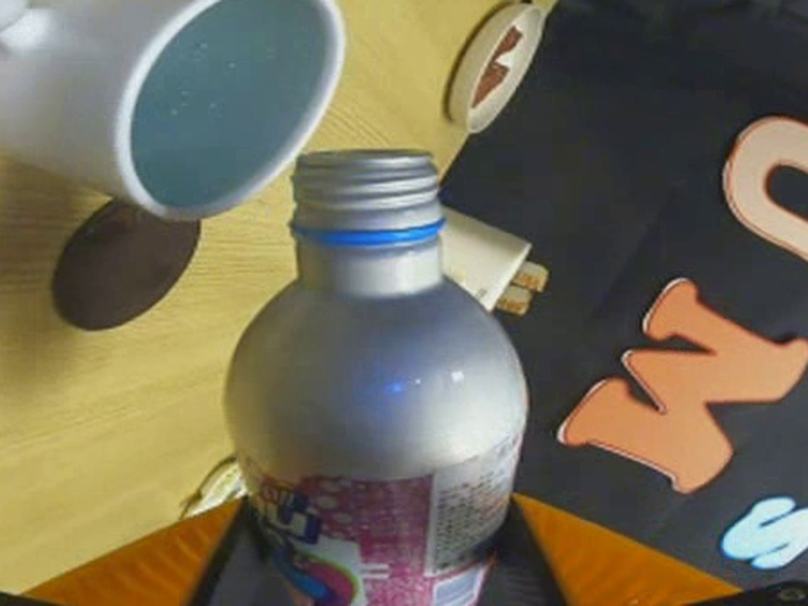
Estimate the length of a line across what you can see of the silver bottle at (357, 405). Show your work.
Actual size ≈ 6.2 cm
Edges: (235, 442), (519, 358)
Size in pixels = sqrt((519 - 235)^2 + (442 - 358)^2) = 296 px
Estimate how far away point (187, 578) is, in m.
0.10
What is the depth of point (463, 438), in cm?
10.5
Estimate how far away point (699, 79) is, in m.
0.69
